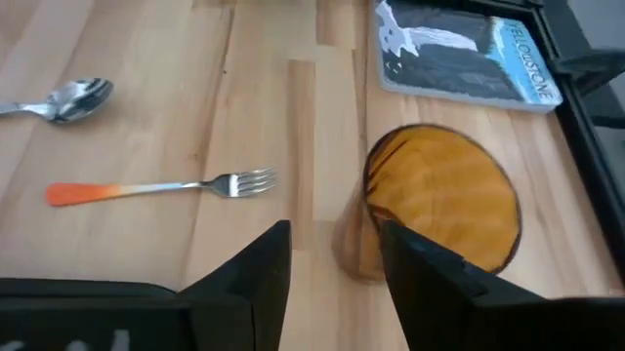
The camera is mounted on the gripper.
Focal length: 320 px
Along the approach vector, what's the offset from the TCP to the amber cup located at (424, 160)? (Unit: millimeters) 102 millimeters along the approach axis.
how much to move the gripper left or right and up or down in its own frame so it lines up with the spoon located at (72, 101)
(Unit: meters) It's 0.209 meters left and 0.023 meters up.
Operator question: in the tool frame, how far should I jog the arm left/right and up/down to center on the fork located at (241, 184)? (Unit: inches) Go 2.7 inches left and 1.7 inches down.
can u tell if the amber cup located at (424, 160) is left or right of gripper Pretty sure it's right.
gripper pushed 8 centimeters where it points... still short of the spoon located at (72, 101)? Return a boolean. true
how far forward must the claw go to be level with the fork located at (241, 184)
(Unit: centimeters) 15.3 centimeters.
